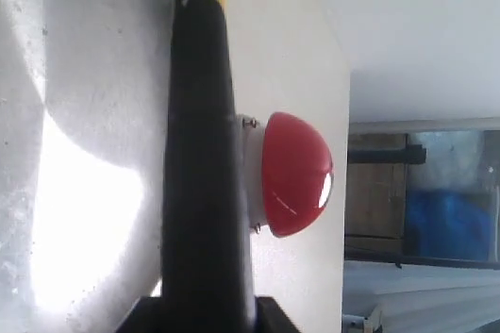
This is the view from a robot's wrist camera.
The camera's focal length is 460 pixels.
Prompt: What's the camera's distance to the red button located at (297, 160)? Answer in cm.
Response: 30.1 centimeters or so.

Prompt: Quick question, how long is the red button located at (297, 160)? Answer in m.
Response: around 0.078 meters

